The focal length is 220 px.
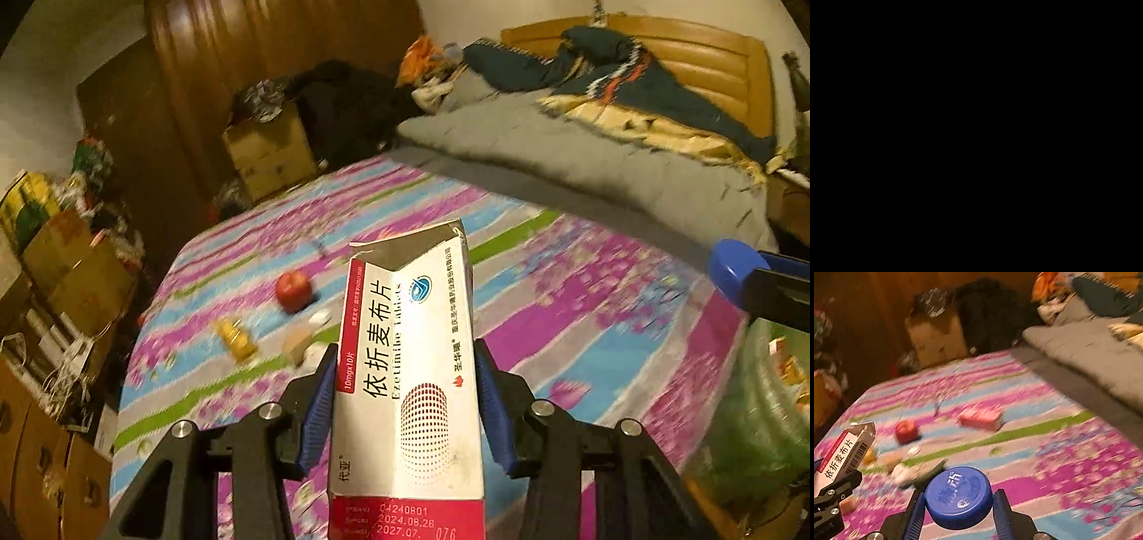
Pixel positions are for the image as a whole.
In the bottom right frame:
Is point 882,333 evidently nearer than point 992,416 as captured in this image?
No

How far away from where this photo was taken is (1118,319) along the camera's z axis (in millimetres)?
972

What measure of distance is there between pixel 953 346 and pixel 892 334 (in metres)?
0.787

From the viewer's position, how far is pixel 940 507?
4.17 inches

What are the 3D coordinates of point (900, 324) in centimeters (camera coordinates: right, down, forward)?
(-78.4, -87.1, 211.8)

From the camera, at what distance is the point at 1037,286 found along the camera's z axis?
1801 mm

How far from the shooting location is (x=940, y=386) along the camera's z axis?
1.092m

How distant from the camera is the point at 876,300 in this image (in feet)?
6.486

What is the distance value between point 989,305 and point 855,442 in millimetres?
1862

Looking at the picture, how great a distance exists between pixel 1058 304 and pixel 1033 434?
137.7 cm

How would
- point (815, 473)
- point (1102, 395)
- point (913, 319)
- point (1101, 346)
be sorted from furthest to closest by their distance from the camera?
1. point (913, 319)
2. point (1101, 346)
3. point (1102, 395)
4. point (815, 473)

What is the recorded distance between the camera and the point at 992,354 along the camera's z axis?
4.788ft

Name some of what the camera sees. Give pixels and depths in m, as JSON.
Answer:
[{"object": "bottle cap", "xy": [959, 503], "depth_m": 0.106}]

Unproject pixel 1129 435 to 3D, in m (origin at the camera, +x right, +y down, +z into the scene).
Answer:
(0.393, 0.058, 0.482)

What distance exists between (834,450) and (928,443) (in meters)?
0.435

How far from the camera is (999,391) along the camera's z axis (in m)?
0.876

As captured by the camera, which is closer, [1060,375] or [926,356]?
[1060,375]

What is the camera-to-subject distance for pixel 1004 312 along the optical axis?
1805mm
